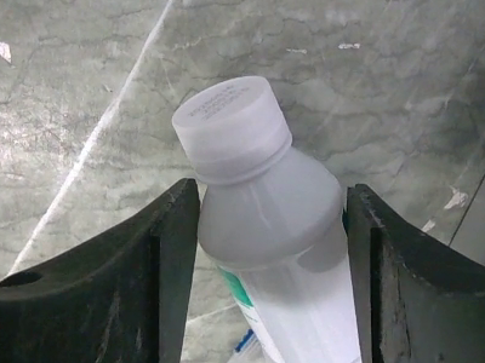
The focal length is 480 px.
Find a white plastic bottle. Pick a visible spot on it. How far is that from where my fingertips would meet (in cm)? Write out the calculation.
Where the fingertips would meet: pixel (284, 186), depth ~ 14.9 cm
White plastic bottle: pixel (269, 223), depth ~ 13.0 cm
Ahead = object depth - fingertip depth = 13.0 - 14.9 = -1.9 cm
Right of the fingertips ~ -0.4 cm
Down from the fingertips ~ 0.8 cm
Distance = sqrt(ahead**2 + right**2 + down**2) = sqrt((-1.9)**2 + (-0.4)**2 + 0.8**2) = 2.1 cm
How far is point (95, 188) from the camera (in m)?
0.160
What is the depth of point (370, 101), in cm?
16.5
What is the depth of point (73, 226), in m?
0.164
